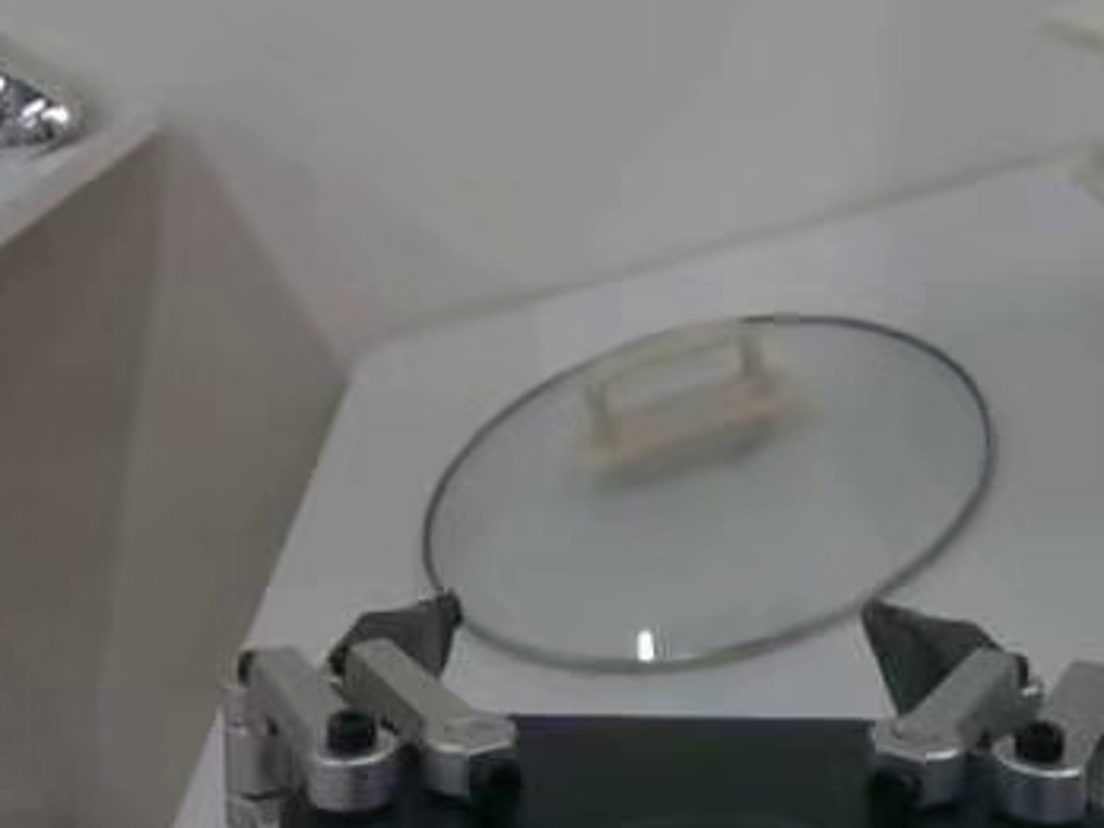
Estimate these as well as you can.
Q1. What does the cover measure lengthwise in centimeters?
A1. 27.3

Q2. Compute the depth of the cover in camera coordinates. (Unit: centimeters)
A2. 49.6

